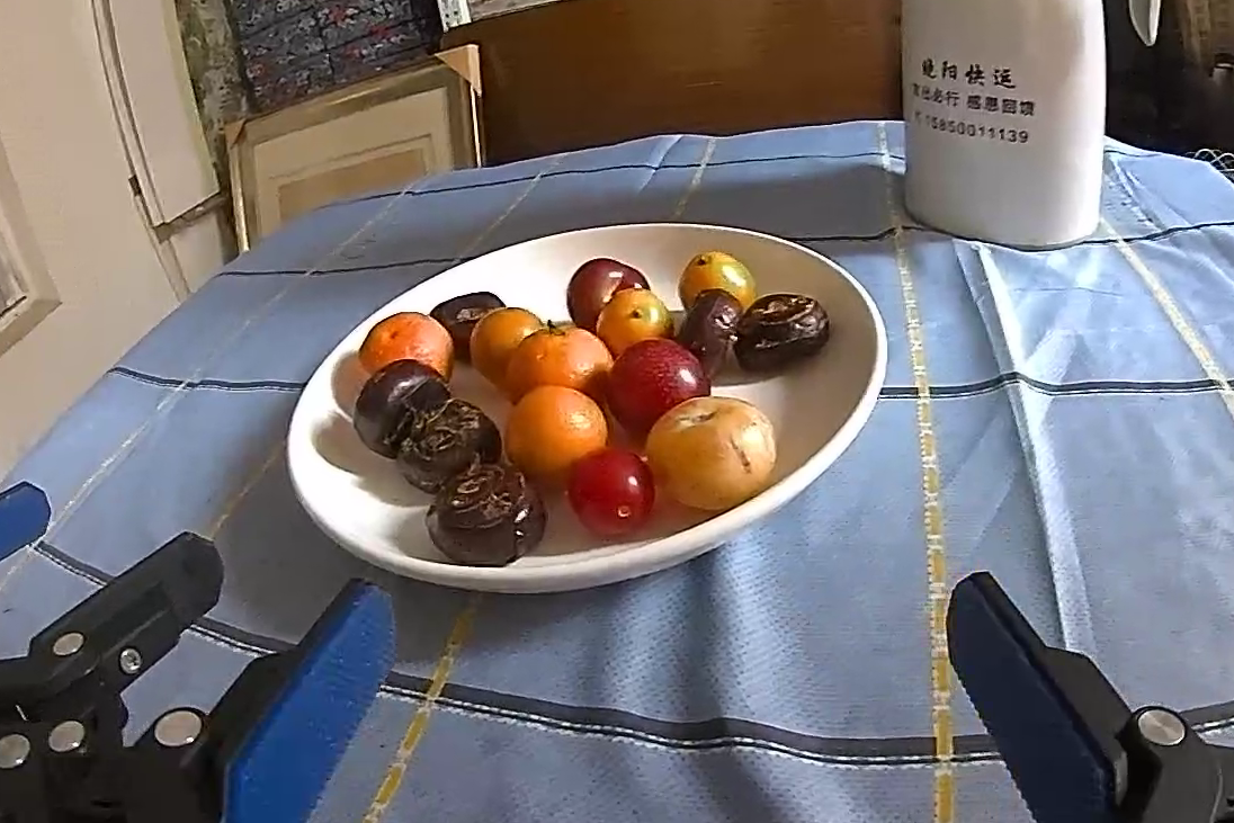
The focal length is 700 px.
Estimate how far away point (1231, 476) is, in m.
0.207
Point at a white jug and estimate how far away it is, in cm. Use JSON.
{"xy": [1002, 48], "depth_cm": 32.8}
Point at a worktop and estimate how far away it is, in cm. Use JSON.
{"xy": [1178, 521], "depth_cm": 19.9}
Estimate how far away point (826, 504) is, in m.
0.243
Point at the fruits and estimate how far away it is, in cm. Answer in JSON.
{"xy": [577, 399], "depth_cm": 24.6}
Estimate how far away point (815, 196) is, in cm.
48.8
